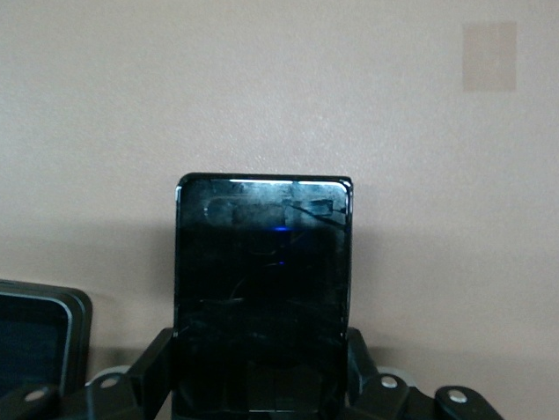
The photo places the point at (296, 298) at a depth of 13.0 cm.
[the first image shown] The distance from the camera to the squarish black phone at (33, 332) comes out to 13.4 cm.
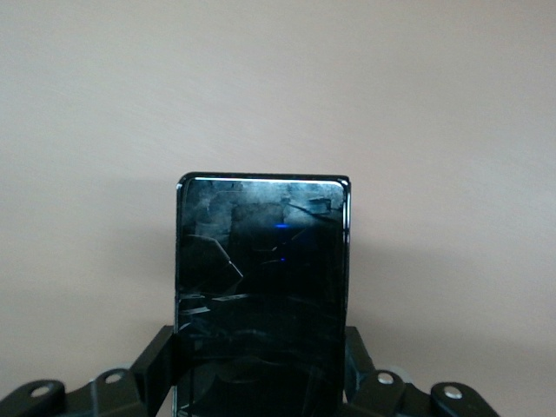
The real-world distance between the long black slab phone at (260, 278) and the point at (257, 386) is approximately 4.2 cm.
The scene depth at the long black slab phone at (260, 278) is 13.0 cm.
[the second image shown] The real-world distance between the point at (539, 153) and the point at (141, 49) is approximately 26.0 cm.
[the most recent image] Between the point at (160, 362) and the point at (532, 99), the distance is 26.4 cm.
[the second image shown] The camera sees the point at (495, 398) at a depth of 22.9 cm.
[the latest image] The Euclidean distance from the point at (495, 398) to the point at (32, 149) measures 33.8 cm.
